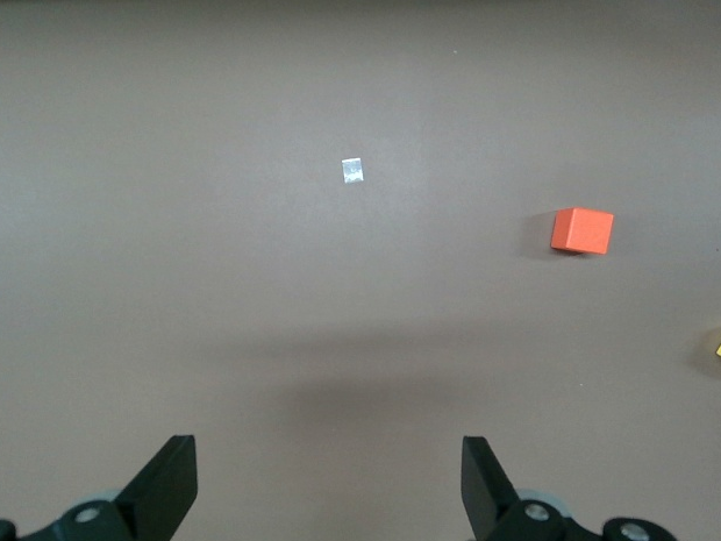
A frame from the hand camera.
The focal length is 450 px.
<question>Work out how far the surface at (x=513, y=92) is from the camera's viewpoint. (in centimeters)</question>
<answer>56.9</answer>
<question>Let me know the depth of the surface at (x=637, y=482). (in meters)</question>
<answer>0.604</answer>
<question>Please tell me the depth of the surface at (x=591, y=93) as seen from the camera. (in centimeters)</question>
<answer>56.7</answer>
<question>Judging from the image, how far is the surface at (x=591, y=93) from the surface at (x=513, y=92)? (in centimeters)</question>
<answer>9.8</answer>
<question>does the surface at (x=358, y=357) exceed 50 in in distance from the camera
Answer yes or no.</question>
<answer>No</answer>
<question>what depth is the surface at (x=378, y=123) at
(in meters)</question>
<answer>0.574</answer>
